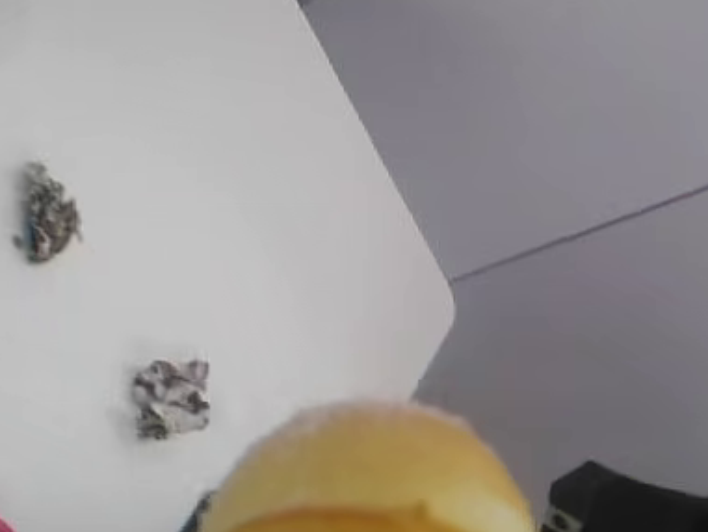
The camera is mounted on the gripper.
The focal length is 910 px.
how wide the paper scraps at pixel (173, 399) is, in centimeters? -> Around 4.0 centimeters
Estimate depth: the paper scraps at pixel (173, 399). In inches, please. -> Around 19.3 inches
